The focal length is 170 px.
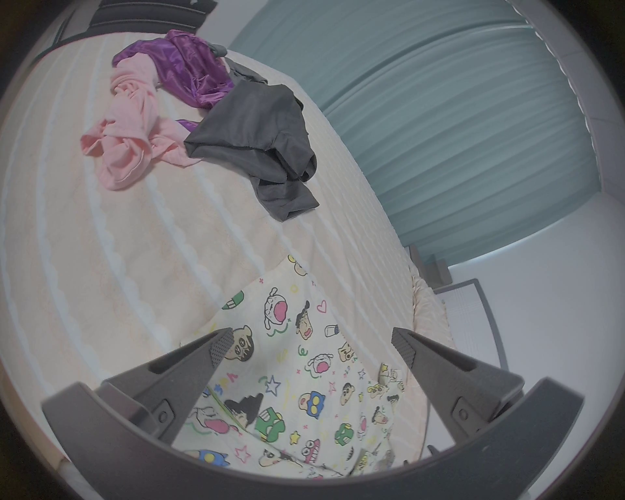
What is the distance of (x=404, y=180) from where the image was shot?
3.865 ft

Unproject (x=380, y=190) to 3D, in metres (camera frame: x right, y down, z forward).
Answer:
(0.578, -0.498, 1.302)

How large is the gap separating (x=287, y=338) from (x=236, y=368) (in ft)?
0.278

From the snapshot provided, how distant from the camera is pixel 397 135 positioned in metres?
1.029

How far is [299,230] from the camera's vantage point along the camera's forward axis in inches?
13.32

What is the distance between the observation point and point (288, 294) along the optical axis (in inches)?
9.63

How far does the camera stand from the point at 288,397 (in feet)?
0.621

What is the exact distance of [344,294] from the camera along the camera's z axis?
0.375 meters

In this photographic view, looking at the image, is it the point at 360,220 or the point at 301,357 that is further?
the point at 360,220

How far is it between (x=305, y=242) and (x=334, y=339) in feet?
0.644

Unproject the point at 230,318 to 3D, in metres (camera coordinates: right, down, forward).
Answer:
(-0.091, 0.079, 0.174)

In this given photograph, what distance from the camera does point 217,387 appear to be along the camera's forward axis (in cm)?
13.0

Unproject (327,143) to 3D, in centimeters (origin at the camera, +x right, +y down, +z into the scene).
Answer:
(7.8, -50.4, 71.6)

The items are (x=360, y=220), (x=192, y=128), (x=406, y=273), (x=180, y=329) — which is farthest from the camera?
(x=406, y=273)

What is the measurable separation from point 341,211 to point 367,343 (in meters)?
0.390

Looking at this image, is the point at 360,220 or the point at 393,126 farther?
the point at 393,126

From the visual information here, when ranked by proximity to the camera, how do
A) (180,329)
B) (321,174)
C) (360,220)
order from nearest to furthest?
(180,329)
(321,174)
(360,220)

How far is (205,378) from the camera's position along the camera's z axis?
61 millimetres

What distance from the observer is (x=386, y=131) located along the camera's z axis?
1048 mm

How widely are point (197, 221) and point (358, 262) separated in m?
0.419

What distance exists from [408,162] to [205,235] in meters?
1.422

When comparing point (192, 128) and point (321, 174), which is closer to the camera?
point (192, 128)

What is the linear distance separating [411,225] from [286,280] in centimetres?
144.8
